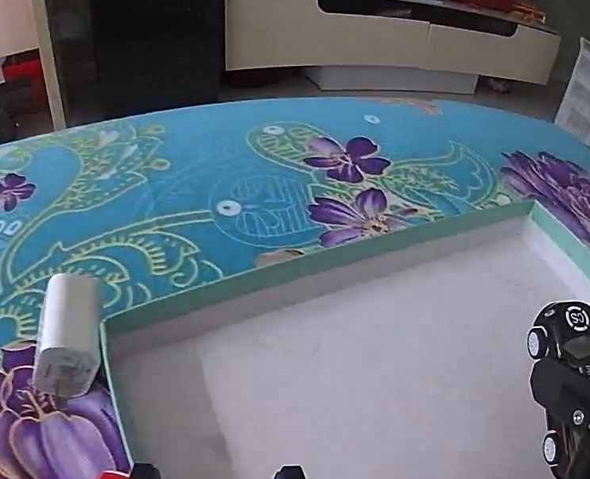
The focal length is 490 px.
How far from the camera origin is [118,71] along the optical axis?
1.16 meters

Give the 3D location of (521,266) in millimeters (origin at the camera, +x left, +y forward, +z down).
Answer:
(-154, 308, 11)

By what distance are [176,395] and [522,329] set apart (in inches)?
7.85

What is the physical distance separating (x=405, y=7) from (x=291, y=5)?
0.38m

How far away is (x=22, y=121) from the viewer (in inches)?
47.44

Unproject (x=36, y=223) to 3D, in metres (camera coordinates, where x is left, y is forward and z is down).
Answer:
(0.162, 0.282, -0.016)

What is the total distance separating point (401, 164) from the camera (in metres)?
0.38

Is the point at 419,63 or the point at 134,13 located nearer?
the point at 134,13

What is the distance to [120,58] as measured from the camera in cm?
114.5

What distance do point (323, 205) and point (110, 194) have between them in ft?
0.46

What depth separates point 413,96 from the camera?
165.1 cm

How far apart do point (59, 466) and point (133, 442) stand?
0.126 ft

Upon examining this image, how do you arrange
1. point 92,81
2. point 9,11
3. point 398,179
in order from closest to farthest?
point 398,179
point 9,11
point 92,81

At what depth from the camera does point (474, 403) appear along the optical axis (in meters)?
0.22

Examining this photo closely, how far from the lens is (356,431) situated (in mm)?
204

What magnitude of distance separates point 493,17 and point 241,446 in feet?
5.76

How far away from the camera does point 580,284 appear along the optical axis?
0.956 feet

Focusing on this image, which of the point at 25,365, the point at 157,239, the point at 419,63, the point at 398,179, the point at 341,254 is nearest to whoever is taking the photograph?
the point at 25,365

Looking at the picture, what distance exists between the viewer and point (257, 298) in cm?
24.2

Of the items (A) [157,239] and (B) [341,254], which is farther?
(A) [157,239]

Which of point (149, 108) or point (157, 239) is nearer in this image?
point (157, 239)

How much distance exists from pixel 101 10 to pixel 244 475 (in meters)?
1.18

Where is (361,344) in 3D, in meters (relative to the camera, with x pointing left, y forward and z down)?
(-0.034, 0.242, 0.052)
